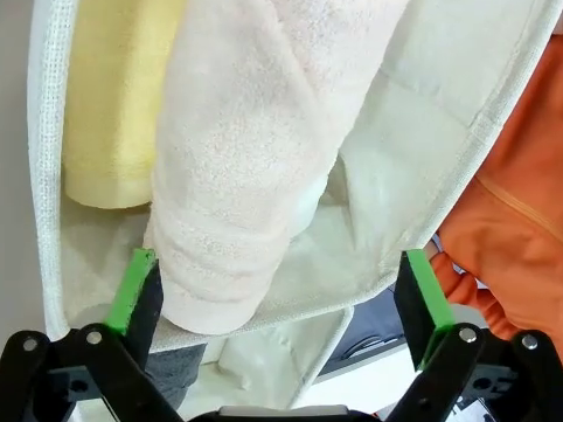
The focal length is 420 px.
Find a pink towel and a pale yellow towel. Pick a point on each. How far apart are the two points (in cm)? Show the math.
Pink towel: at (273, 80), depth ≈ 13.1 cm
Pale yellow towel: at (133, 9), depth ≈ 15.5 cm
Offset in the image plane ≈ 6.7 cm
Depth offset = 15.5 − 13.1 = 2.4 cm
Straight-line distance = √(offset in the image plane² + depth offset²) = √(6.7² + 2.4²) = 7.1 cm
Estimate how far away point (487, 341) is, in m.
0.101
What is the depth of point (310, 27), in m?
0.121
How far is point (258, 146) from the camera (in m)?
0.146
